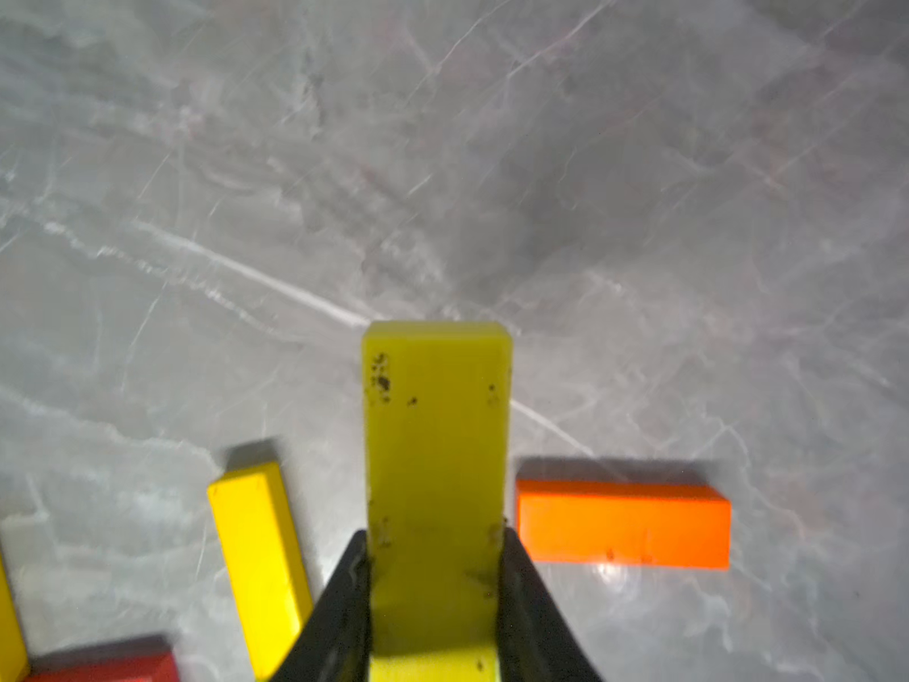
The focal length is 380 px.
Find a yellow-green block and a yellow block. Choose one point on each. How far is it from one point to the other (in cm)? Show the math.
Yellow-green block: at (438, 367), depth ≈ 7.0 cm
Yellow block: at (249, 500), depth ≈ 17.9 cm
Gap in the image plane ≈ 10.6 cm
Depth gap = 17.9 - 7.0 = 10.9 cm
Straight-line distance = √(gap in the image plane² + depth gap²) = √(10.6² + 10.9²) = 15.2 cm
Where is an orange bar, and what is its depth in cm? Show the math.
Location: (582, 522)
Edge pixels: (517, 518), (729, 528)
Span in pixels = √((729 - 517)² + (528 - 518)²) = 212 px
Physical span ≈ 8.8 cm
Depth = focal length × physical span / span in pixels = 380 × 8.8 / 212 = 15.8 cm
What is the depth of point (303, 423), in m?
0.191
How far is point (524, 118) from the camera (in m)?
0.176
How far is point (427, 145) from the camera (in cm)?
18.0
